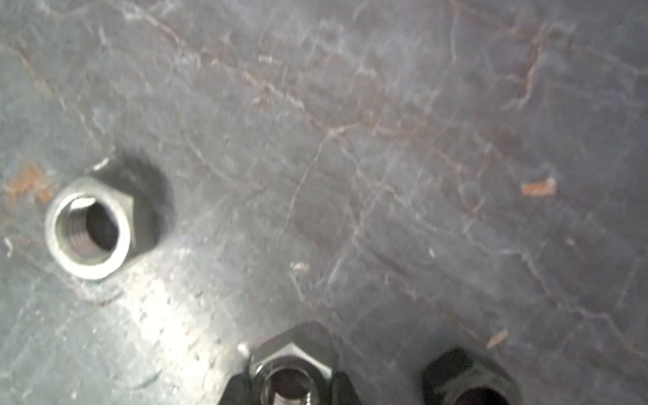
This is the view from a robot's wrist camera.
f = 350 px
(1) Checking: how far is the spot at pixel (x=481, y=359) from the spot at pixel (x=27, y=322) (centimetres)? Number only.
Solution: 13.2
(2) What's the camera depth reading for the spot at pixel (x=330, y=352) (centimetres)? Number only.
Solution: 9.8
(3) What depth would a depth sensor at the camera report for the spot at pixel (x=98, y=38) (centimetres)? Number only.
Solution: 9.2
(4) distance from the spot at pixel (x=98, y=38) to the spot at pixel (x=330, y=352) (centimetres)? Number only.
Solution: 10.5
